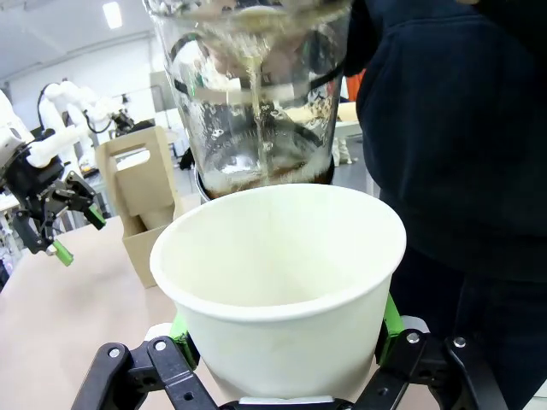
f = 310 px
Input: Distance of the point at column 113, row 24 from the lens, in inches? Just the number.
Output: 152.4
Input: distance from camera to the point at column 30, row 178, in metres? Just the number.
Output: 0.324
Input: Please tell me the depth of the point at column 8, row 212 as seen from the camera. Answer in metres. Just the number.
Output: 1.627
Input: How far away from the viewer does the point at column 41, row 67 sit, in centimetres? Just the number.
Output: 441.0
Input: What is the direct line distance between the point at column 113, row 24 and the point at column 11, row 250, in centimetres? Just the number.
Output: 400.5
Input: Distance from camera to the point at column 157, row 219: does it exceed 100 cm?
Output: No
